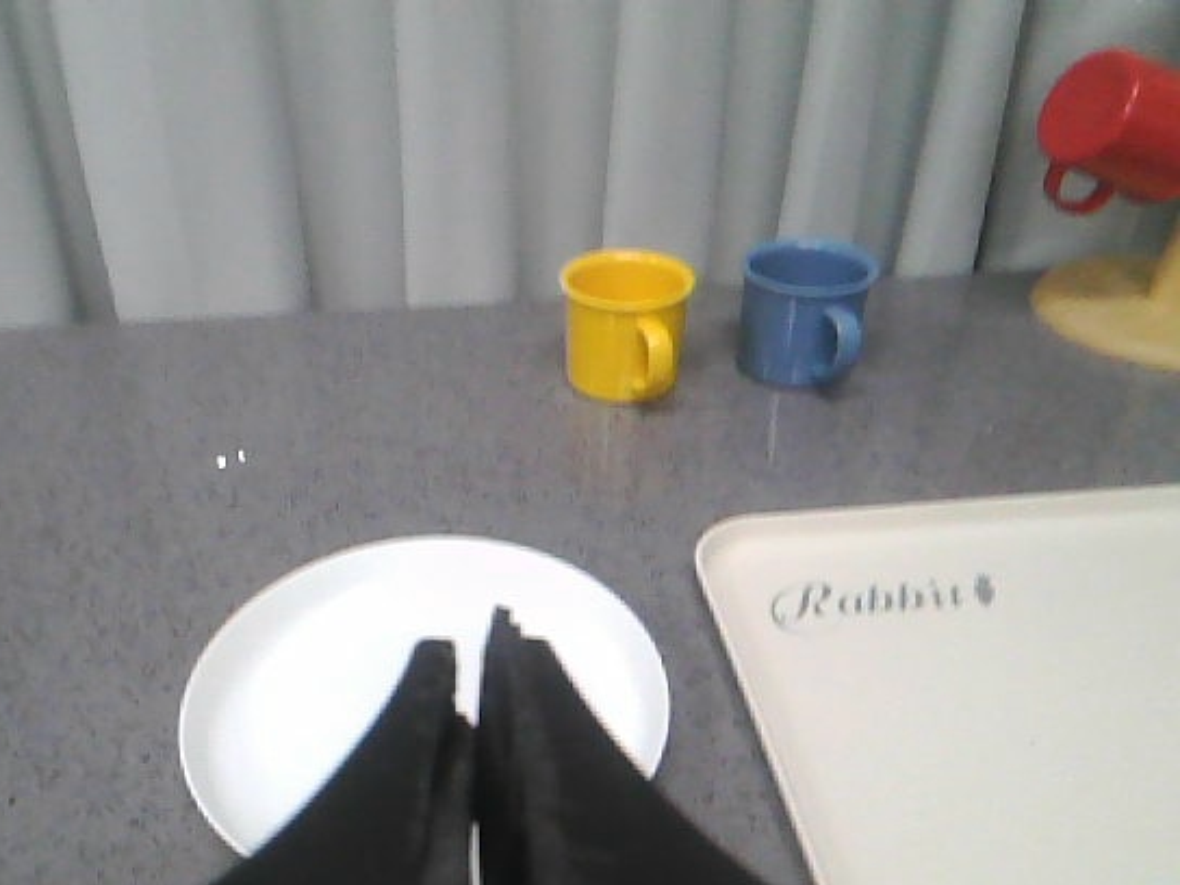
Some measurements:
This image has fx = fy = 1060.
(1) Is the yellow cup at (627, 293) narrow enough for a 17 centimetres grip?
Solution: yes
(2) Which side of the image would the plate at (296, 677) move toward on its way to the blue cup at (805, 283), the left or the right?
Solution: right
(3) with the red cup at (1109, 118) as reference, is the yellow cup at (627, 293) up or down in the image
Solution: down
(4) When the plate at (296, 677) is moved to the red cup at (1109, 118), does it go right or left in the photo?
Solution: right
